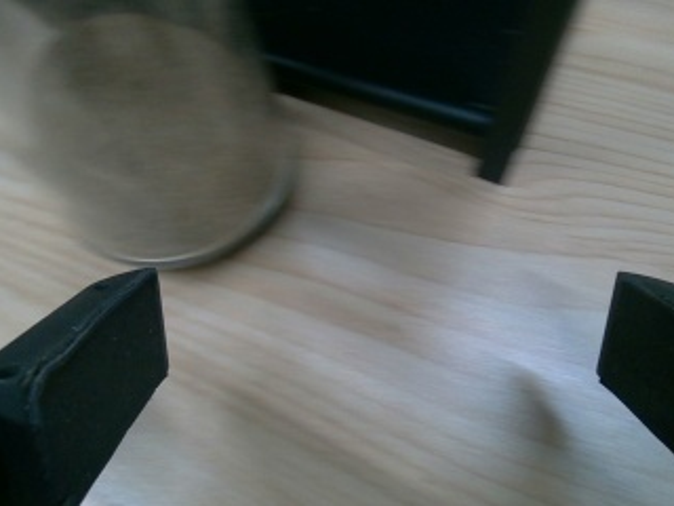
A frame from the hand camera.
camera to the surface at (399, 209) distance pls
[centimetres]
17.0 centimetres
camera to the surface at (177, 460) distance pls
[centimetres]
13.6 centimetres
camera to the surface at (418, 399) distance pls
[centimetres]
14.0 centimetres
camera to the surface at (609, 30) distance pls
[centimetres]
20.4 centimetres
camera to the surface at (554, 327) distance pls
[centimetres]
14.5 centimetres
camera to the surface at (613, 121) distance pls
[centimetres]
17.7 centimetres
